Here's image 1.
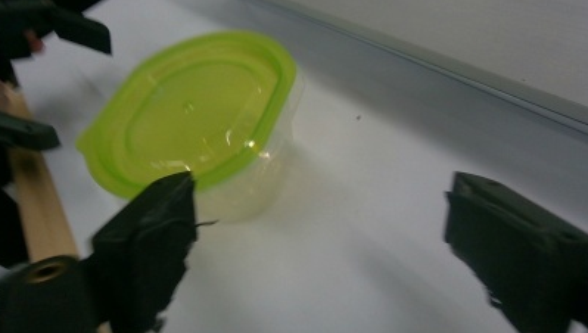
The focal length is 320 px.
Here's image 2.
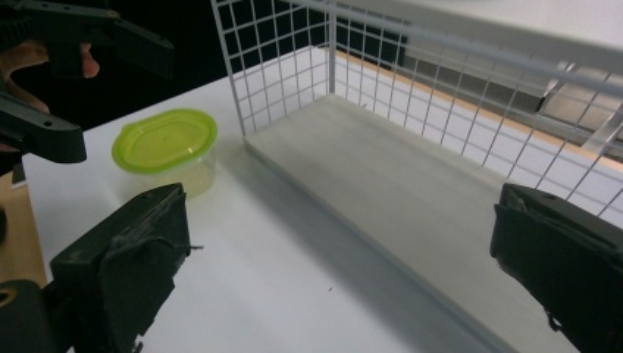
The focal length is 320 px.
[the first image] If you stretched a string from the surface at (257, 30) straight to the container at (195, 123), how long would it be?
165 mm
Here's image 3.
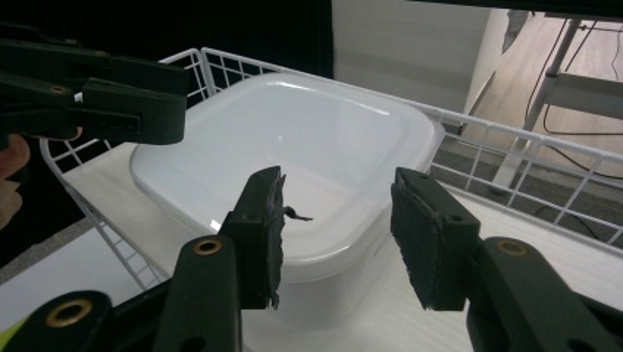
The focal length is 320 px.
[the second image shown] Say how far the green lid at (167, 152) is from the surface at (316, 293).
197 mm
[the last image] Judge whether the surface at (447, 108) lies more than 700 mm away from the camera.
yes
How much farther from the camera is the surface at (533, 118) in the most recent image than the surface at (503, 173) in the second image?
1049 mm
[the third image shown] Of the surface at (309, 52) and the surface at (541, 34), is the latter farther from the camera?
yes
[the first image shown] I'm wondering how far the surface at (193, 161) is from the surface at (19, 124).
132 mm
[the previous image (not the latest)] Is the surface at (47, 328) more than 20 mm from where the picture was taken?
yes
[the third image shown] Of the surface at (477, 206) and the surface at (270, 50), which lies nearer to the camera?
the surface at (477, 206)
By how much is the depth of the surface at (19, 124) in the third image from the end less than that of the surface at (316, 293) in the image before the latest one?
73 mm
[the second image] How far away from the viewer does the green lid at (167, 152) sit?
315 mm
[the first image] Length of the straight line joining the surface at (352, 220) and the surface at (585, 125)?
120 mm
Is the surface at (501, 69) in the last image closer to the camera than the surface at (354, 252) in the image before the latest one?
no
